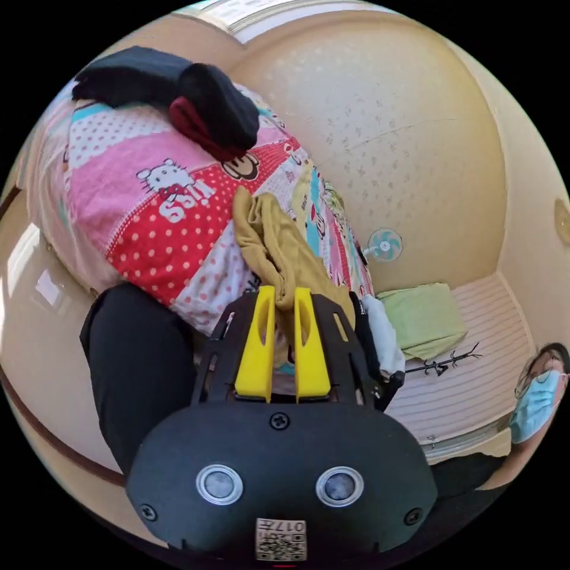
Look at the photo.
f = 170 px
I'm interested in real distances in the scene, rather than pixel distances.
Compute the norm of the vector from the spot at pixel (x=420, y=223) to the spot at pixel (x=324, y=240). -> 70.1 inches.
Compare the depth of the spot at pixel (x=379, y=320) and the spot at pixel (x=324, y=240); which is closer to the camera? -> The spot at pixel (x=379, y=320).
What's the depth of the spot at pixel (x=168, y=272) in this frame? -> 7.6 inches.
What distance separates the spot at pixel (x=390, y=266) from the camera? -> 85.5 inches.
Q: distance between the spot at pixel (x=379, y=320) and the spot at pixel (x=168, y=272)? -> 31.3 inches.
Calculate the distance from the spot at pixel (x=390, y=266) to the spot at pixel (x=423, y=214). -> 35.1 inches.
